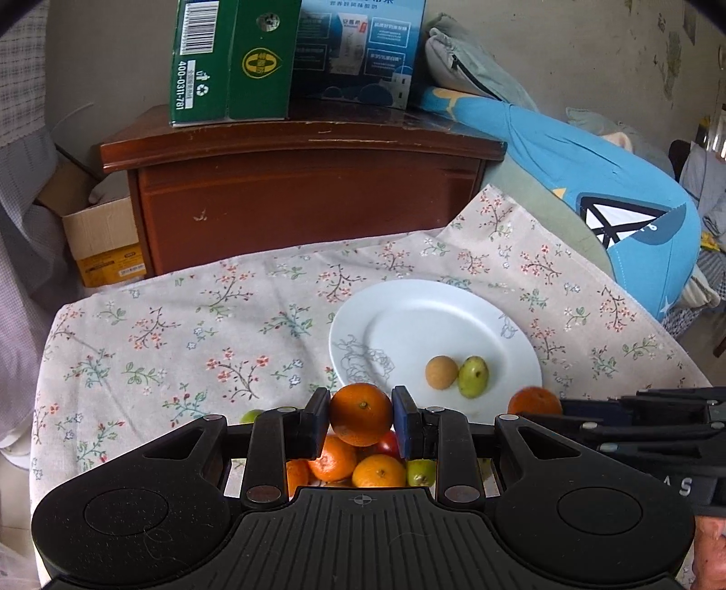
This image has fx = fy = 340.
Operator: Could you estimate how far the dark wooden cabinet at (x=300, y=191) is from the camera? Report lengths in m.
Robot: 0.356 m.
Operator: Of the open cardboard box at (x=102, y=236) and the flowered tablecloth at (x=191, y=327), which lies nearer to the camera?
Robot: The flowered tablecloth.
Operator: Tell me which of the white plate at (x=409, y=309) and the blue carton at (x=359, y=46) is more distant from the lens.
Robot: The blue carton.
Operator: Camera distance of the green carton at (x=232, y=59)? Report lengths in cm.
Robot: 22.2 cm.
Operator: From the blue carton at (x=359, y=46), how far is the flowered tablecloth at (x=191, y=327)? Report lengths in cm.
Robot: 51.0 cm.
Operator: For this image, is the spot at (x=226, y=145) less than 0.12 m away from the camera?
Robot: No.
